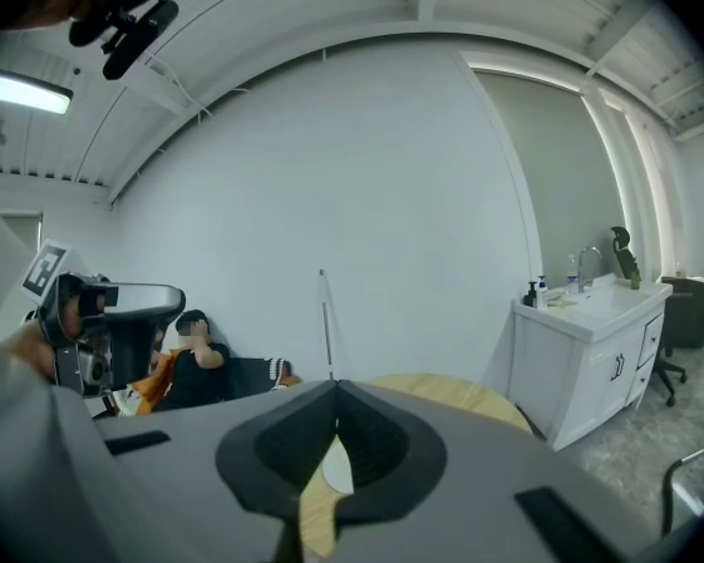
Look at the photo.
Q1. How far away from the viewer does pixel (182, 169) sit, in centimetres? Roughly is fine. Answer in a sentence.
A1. In camera coordinates, pixel (182, 169) has a depth of 123 centimetres.

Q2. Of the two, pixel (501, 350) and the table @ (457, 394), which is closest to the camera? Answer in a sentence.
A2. Of pixel (501, 350) and the table @ (457, 394), the one in front from the camera's view is the table @ (457, 394).

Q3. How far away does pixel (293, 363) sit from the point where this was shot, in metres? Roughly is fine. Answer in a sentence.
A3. Pixel (293, 363) appears at a camera distance of 1.08 metres.

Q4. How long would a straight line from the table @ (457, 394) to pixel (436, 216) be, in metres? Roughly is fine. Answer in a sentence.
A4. The straight-line distance between the table @ (457, 394) and pixel (436, 216) is 0.80 metres.

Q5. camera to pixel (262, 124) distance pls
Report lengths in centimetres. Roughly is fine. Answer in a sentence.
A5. The estimated depth of pixel (262, 124) from the camera is 107 centimetres.

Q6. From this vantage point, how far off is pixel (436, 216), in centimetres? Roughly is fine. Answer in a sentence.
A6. From where the picture was taken, pixel (436, 216) is about 90 centimetres away.

